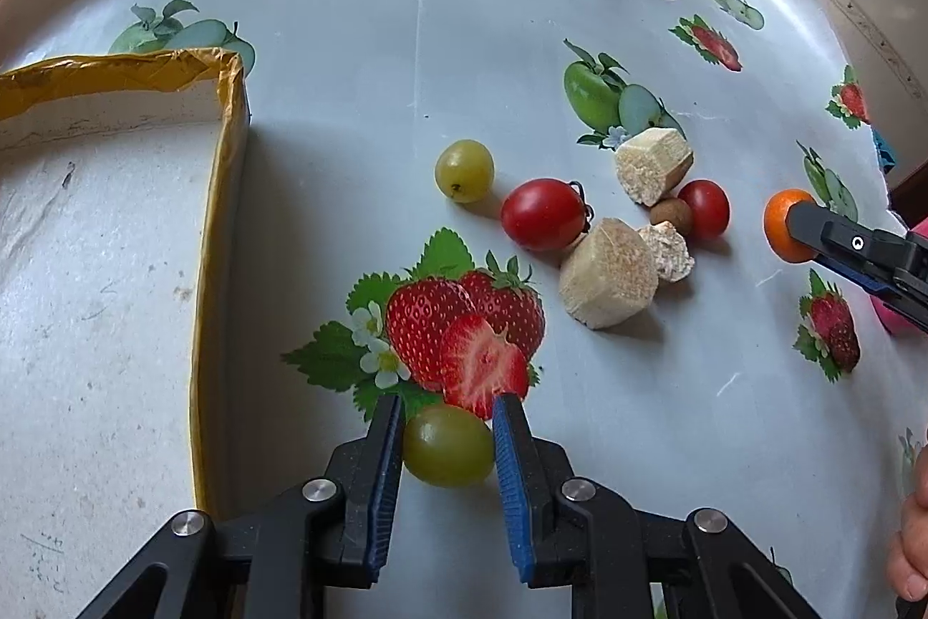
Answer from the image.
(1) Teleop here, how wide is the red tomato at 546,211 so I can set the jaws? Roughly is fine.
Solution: Approximately 4 centimeters
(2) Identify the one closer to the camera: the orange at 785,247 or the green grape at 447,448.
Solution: The green grape
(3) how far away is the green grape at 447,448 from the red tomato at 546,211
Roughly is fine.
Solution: Approximately 10 centimeters
